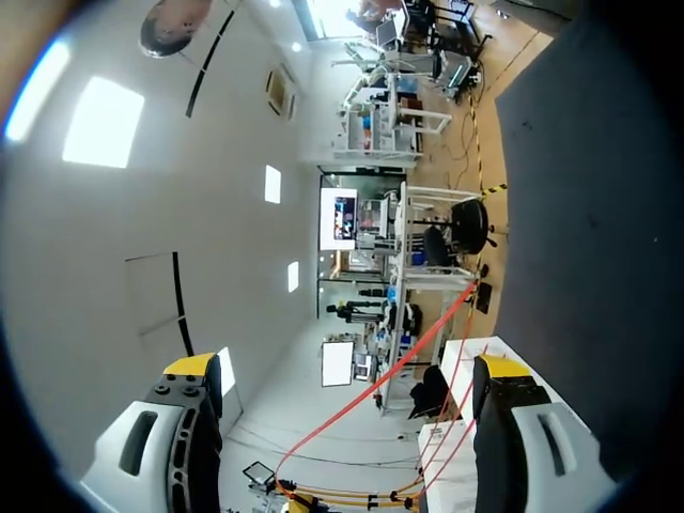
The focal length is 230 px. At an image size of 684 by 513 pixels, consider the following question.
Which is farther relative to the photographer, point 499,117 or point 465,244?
point 465,244

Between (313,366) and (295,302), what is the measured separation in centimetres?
157.4

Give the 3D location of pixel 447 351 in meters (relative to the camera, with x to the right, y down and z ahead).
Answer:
(0.168, 0.150, 0.332)

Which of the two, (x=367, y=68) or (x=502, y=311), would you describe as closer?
(x=502, y=311)

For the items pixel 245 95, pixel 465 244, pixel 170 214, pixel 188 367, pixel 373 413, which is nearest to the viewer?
pixel 188 367

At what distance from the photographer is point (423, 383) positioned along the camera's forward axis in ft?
5.403

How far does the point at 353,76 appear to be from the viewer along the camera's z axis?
12.323 ft

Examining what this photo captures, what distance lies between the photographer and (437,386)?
1.534m

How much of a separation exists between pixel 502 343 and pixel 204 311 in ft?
8.123

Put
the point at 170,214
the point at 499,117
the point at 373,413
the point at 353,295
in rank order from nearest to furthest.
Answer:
the point at 499,117
the point at 170,214
the point at 373,413
the point at 353,295

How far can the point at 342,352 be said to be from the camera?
2402 mm

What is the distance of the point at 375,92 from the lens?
3.919 m

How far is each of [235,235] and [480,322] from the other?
2.818m

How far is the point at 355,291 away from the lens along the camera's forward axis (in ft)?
19.236

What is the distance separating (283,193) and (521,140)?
13.477 feet

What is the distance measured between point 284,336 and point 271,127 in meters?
3.956

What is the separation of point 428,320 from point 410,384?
1.073 meters

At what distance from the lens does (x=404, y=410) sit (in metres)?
1.970

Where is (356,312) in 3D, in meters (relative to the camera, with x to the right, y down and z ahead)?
(0.163, 0.943, 4.117)

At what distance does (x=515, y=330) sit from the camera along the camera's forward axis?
28.1 centimetres

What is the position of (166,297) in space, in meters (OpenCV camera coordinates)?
(-1.534, 0.303, 1.434)

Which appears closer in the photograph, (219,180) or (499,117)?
(499,117)

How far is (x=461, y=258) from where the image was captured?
2.198m
